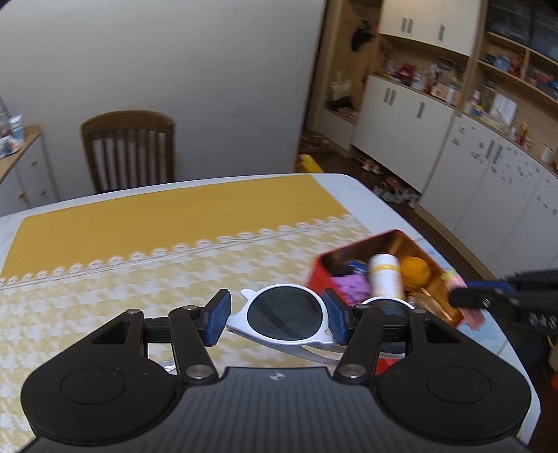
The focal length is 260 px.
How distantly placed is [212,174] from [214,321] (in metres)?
1.260

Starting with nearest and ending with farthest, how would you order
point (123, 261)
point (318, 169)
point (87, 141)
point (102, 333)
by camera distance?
point (102, 333) → point (123, 261) → point (87, 141) → point (318, 169)

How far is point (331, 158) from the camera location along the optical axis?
8.816 feet

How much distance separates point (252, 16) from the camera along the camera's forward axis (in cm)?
83.7

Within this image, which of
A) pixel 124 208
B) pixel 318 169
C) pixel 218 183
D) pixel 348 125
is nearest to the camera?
pixel 124 208

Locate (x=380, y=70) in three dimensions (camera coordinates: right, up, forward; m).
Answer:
(1.051, 1.626, 2.103)

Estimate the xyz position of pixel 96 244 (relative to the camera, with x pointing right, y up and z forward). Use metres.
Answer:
(-0.294, -0.020, 0.354)

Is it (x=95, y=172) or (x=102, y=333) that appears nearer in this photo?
(x=102, y=333)

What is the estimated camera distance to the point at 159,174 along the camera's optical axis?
990 millimetres

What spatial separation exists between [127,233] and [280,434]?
0.424m

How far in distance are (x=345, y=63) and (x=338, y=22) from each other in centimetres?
54.1

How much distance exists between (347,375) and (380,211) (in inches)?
21.52

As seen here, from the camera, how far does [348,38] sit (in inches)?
91.99

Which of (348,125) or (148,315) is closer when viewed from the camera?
(148,315)

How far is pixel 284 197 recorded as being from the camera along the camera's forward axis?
1.735 ft

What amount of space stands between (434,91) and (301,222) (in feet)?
7.284

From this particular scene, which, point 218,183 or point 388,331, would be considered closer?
point 388,331

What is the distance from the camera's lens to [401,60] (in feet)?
6.582

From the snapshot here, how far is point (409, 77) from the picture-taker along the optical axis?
1.992m

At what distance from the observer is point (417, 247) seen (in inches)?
14.54

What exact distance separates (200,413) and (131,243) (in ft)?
1.280

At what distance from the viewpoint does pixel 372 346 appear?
0.071 m

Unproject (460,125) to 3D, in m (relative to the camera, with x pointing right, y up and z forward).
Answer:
(1.381, 0.797, 1.477)
